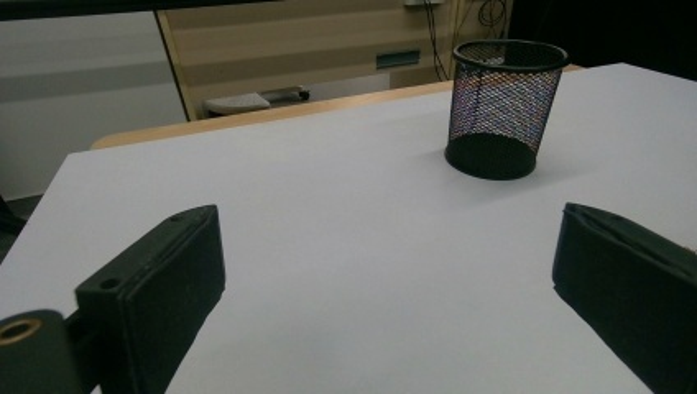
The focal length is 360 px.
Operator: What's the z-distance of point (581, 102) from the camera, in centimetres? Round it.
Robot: Roughly 46 cm.
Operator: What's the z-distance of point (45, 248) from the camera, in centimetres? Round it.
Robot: Roughly 26 cm.
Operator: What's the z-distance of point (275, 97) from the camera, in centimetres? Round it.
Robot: Roughly 219 cm.
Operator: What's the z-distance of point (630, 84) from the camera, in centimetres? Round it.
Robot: Roughly 50 cm.
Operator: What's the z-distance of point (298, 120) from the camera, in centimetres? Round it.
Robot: Roughly 44 cm.
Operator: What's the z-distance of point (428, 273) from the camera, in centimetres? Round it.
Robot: Roughly 23 cm.
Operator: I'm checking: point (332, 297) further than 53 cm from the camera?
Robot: No
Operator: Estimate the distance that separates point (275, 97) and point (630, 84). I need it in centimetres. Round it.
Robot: It comes to 195 cm.
